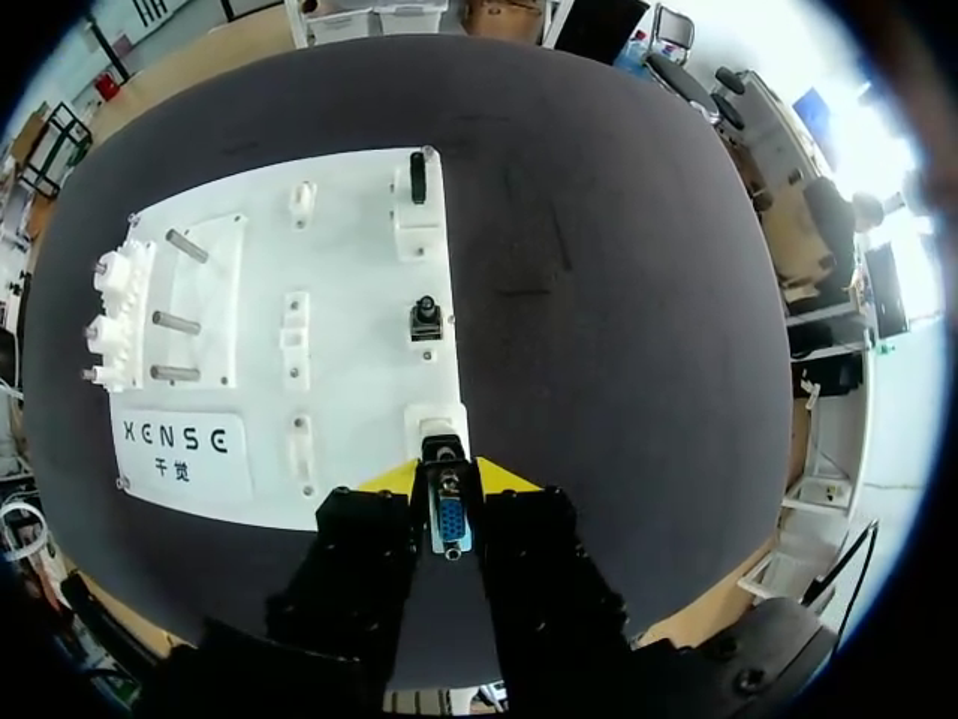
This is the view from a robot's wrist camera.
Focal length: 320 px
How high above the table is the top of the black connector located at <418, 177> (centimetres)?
6.0
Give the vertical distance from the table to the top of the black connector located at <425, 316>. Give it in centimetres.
3.2
